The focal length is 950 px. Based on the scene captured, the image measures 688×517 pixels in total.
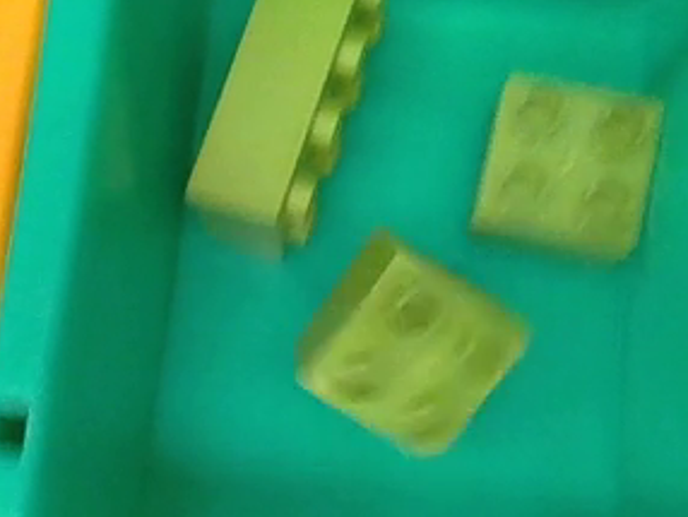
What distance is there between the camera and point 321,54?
0.624 feet

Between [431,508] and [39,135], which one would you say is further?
[431,508]

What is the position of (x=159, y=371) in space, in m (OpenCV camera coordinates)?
(-0.041, 0.025, 0.206)

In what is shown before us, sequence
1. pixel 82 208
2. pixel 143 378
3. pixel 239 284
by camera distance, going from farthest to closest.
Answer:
pixel 239 284, pixel 143 378, pixel 82 208

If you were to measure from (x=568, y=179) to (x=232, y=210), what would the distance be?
6.9cm

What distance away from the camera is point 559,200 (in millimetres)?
201

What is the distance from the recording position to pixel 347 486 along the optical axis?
203 mm

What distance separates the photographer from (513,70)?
0.224 meters

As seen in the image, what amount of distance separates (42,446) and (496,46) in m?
0.142

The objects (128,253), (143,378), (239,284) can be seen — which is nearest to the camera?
(128,253)

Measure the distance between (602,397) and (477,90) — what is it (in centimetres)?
7.3

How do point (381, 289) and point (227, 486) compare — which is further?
point (227, 486)

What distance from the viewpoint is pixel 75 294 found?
0.141m

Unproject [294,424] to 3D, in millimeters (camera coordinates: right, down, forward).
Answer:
(-11, 36, 206)

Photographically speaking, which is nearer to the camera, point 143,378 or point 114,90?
point 114,90

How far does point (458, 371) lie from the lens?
0.598 feet

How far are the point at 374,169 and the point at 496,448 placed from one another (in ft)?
0.220

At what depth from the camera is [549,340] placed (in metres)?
0.210

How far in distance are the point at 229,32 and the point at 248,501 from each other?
0.346ft

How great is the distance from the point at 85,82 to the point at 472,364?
88 millimetres

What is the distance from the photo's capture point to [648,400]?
0.191m

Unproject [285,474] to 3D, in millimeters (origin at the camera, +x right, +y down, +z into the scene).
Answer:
(-13, 47, 204)

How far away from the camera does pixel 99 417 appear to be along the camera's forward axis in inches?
6.29
